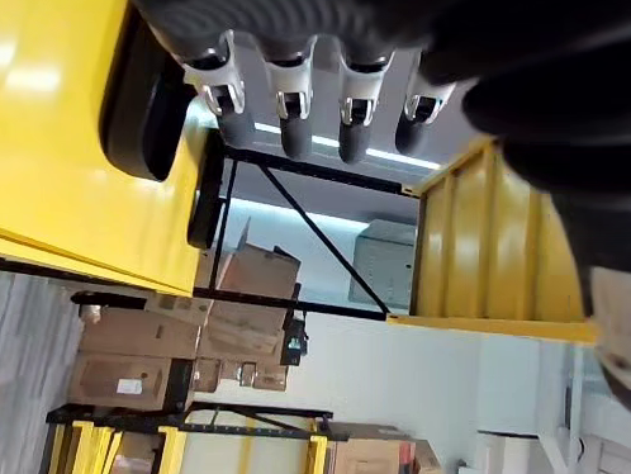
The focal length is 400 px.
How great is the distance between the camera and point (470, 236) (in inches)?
36.52

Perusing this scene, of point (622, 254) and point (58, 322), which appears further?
point (58, 322)

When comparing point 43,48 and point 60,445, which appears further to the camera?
point 60,445

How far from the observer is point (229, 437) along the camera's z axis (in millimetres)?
2226

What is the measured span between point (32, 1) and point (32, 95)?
4.9cm

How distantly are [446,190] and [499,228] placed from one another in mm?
388

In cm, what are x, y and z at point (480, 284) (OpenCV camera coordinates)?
(34.8, 10.1, 81.6)

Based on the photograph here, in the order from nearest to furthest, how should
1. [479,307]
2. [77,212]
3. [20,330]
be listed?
1. [77,212]
2. [479,307]
3. [20,330]

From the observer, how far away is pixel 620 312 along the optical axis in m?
0.098

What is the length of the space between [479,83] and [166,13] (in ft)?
0.184

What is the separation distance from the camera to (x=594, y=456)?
84.82 inches

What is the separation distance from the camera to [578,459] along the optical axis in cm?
224.5

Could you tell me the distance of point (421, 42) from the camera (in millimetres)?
63

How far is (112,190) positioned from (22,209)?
13.6cm

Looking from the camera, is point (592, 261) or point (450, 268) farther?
point (450, 268)

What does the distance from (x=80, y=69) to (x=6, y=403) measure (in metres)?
1.670

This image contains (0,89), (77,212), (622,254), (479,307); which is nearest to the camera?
(622,254)

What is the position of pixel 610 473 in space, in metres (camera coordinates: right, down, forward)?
(1.620, 1.301, 2.039)

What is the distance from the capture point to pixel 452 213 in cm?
107.7

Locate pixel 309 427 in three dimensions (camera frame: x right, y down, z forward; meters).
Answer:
(-0.034, 1.107, 2.247)

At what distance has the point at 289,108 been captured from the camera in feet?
0.510

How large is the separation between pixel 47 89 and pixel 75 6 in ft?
0.210

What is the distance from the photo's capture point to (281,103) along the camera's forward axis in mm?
154
